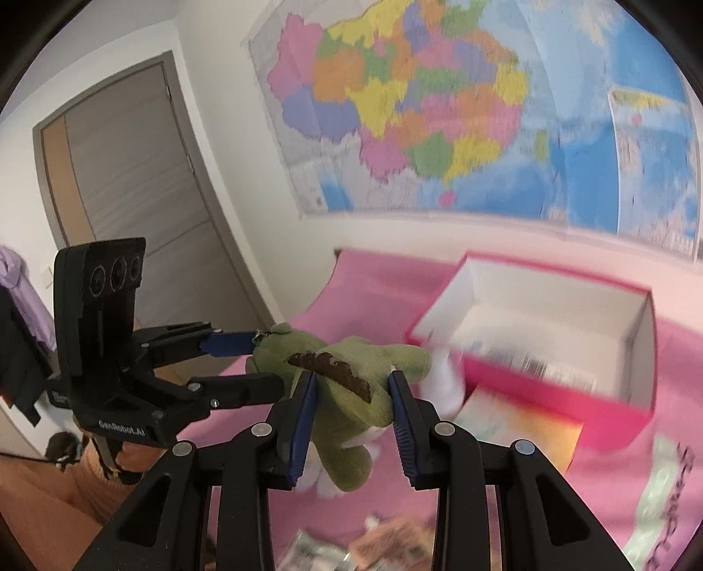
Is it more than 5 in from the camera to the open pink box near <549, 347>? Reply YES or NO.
YES

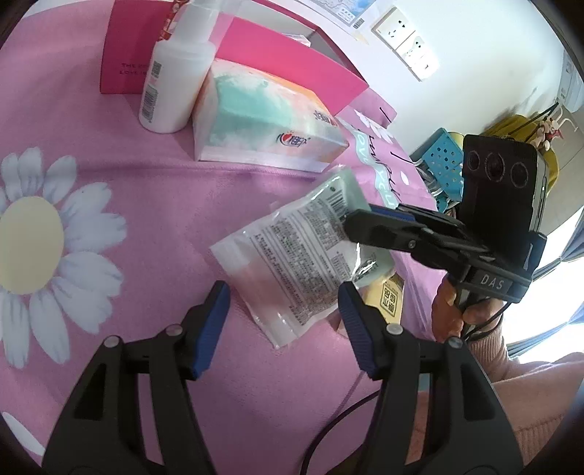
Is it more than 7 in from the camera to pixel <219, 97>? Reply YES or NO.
NO

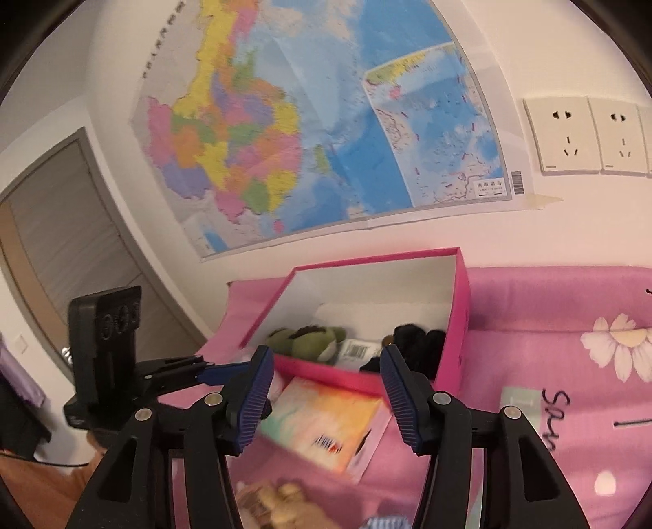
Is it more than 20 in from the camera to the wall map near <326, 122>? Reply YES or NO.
NO

